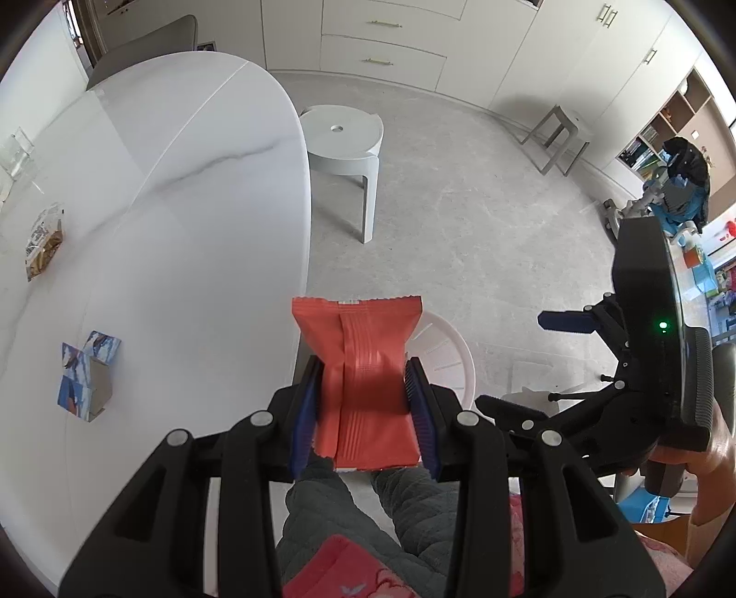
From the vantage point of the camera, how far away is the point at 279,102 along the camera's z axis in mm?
308

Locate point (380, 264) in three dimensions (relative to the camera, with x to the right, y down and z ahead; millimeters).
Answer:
(70, -138, 1089)

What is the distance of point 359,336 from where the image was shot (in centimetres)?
11.3

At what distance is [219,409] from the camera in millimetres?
194

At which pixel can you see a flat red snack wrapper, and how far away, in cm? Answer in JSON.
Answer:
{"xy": [361, 364], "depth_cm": 10.7}

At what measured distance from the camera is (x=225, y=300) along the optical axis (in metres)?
0.221

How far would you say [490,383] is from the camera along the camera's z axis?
0.983 m

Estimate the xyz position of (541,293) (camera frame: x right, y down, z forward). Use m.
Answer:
(0.841, -0.031, 1.139)

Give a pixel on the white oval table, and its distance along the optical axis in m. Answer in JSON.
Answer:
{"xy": [161, 230], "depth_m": 0.233}

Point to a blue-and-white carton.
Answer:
(85, 375)

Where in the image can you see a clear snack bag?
[44, 242]

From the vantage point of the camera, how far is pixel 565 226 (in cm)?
131.3

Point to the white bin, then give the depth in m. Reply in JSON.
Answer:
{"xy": [442, 359], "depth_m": 0.531}

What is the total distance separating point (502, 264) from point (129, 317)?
1.296 m

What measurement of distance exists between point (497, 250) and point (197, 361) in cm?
127.1

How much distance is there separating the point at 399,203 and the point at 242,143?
3.277 feet

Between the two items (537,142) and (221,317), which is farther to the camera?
(537,142)

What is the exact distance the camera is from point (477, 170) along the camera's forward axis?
1.337 metres

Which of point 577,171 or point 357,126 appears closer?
point 357,126

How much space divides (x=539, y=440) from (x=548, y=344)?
1282mm

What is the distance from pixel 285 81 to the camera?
1.456 meters

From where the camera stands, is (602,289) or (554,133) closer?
(602,289)
